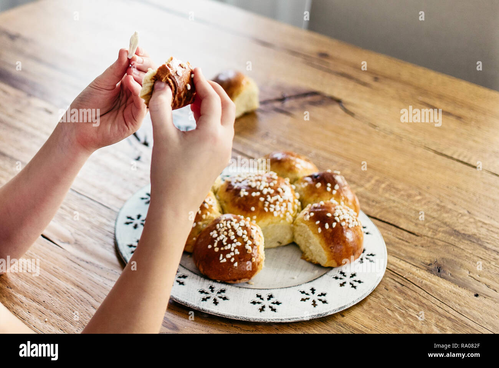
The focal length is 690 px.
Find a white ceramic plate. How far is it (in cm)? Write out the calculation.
Pixel: (272, 283)
Edges: (123, 257), (372, 289)
Span in pixels = sqrt((372 - 123)^2 + (289 - 257)^2) = 251 px
True span: about 31.2 cm
Depth = focal length * true span / span in pixels = 690 * 31.2 / 251 = 85.8 cm
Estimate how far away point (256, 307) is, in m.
0.819
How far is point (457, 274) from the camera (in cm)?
91.1
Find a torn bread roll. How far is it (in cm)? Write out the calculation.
Pixel: (174, 80)
Edges: (142, 80), (194, 84)
Span in pixels = sqrt((194 - 142)^2 + (84 - 80)^2) = 52 px
True span: about 5.7 cm
Depth = focal length * true span / span in pixels = 690 * 5.7 / 52 = 75.6 cm
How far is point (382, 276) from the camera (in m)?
0.886
